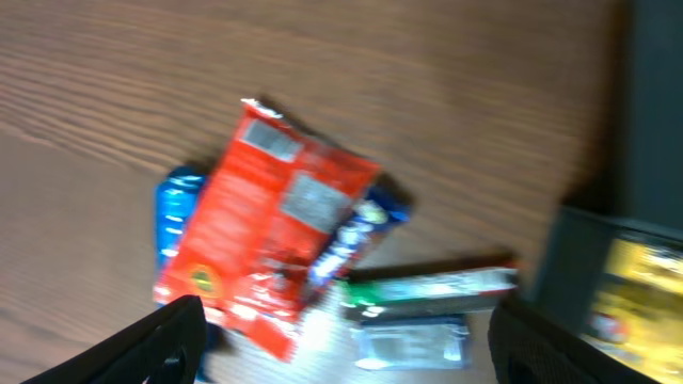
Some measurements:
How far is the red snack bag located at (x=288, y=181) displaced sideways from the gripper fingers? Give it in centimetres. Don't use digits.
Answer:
Left four centimetres.
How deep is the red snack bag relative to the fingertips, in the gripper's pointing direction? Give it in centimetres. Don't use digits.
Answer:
Sixteen centimetres.
